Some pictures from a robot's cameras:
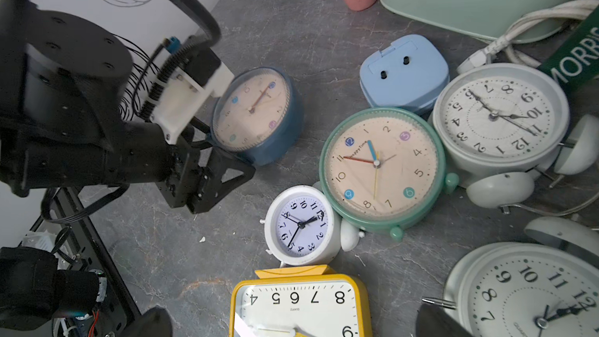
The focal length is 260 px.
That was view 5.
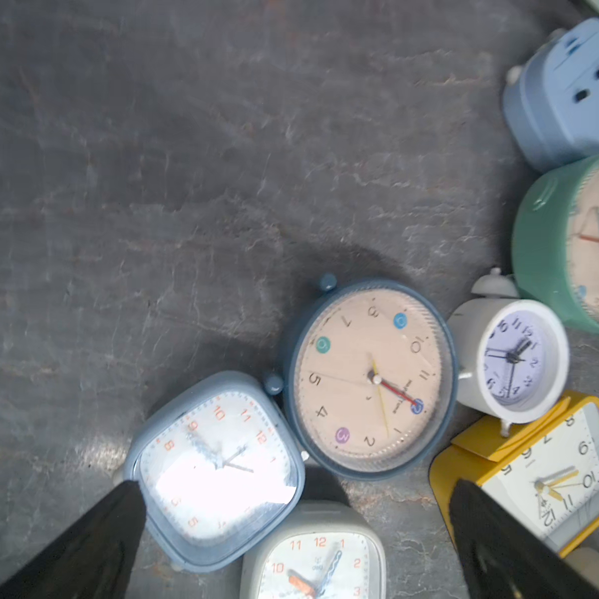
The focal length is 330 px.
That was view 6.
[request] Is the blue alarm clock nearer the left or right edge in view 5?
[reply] Right.
